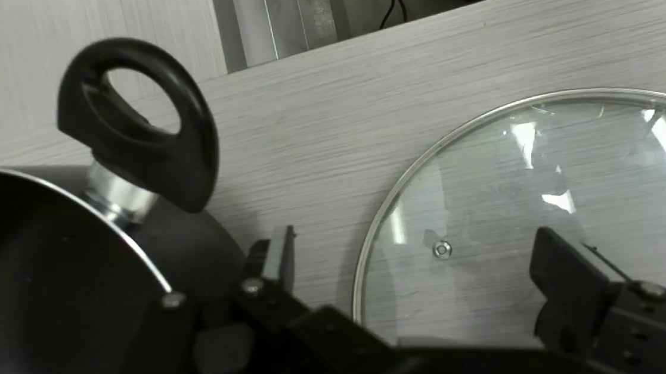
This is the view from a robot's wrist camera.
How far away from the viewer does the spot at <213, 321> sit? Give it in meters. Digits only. 0.111
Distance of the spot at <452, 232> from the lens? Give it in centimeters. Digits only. 26.1
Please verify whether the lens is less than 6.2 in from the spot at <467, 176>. no
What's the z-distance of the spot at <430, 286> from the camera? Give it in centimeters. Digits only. 26.5
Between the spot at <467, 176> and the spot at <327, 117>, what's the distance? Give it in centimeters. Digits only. 9.3
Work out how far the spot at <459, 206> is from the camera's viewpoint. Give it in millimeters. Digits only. 259
